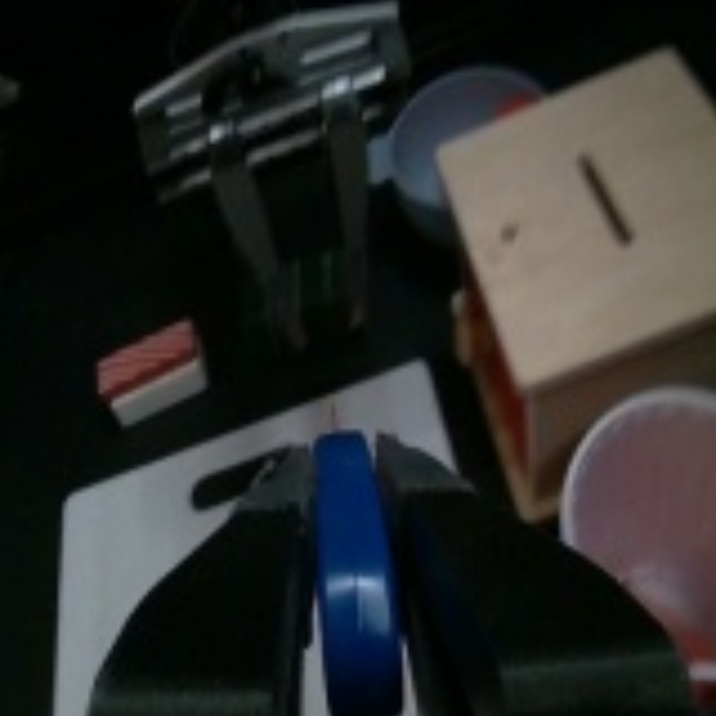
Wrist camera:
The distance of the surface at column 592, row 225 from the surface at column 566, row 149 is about two inches.
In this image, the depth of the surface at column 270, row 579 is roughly four inches.
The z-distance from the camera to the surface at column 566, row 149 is seventeen inches.
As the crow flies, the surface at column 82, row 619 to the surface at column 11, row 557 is three inches.
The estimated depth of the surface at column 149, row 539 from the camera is eighteen inches.
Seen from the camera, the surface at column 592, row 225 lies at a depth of sixteen inches.
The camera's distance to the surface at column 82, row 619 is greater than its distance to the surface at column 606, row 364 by four inches.
